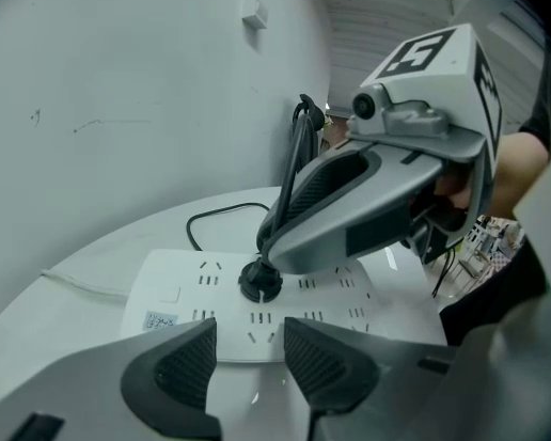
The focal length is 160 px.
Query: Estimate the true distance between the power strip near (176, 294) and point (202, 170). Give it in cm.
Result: 38.0 cm
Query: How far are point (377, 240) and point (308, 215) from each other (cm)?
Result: 3.7 cm
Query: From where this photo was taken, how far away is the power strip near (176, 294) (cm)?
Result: 9.9 cm
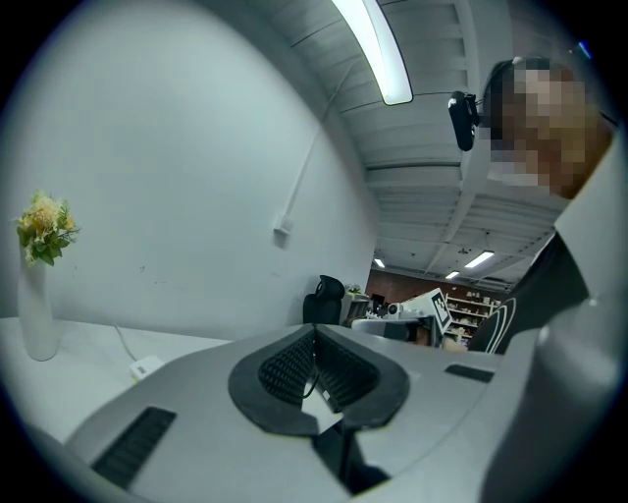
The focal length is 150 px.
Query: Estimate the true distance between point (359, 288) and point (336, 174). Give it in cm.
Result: 120.9 cm
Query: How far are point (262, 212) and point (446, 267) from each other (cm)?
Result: 540.3 cm
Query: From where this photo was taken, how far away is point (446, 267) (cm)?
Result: 373.7 cm
